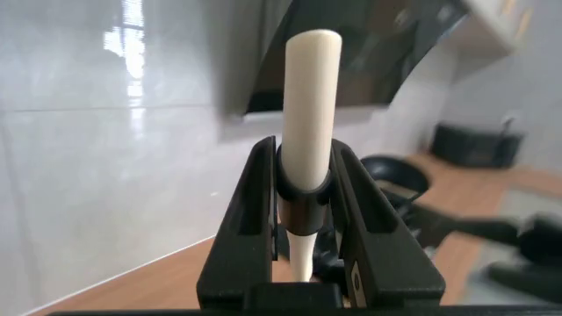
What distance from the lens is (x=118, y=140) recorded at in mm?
585

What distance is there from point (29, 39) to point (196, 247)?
58.4 cm

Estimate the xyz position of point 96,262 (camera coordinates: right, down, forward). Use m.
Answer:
(-0.414, 0.228, 0.627)

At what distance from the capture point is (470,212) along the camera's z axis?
40.07 inches

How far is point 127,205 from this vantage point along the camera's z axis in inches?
25.27

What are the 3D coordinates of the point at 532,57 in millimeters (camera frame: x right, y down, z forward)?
(1319, -544, 1478)

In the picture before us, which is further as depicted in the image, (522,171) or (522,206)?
(522,171)

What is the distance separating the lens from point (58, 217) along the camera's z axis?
543 mm

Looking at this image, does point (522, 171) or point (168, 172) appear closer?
point (168, 172)

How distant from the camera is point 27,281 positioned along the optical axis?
539 mm

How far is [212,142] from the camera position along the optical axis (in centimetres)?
76.8

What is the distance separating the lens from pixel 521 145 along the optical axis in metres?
1.552

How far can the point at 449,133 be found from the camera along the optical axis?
4.911 feet

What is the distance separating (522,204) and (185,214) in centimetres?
127.0

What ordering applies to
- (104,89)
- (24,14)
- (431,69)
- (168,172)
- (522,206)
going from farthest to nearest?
1. (431,69)
2. (522,206)
3. (168,172)
4. (104,89)
5. (24,14)

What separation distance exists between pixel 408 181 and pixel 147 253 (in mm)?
852

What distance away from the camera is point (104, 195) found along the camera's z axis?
597mm

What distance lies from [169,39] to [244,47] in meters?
0.208

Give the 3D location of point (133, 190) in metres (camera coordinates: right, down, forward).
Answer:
(-0.334, 0.066, 0.641)

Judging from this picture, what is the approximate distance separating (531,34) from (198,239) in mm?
1897

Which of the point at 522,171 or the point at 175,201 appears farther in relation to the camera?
the point at 522,171

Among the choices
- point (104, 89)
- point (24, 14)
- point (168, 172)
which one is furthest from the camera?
point (168, 172)

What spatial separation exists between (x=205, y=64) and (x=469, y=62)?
1674mm
